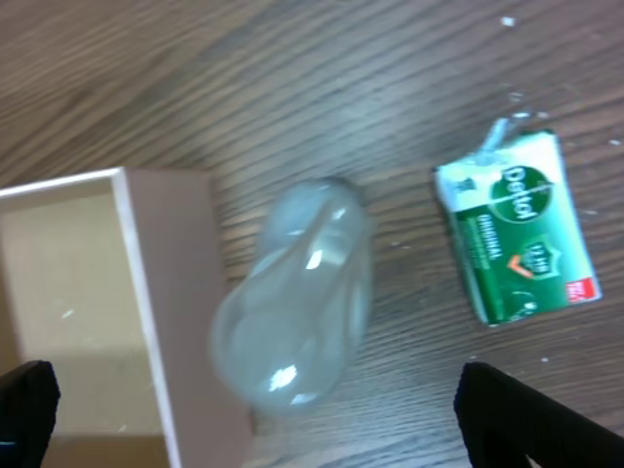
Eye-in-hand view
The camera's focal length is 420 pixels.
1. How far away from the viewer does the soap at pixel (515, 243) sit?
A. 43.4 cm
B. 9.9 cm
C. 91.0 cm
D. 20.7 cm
D
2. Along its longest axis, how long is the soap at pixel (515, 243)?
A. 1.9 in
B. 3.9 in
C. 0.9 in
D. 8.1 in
B
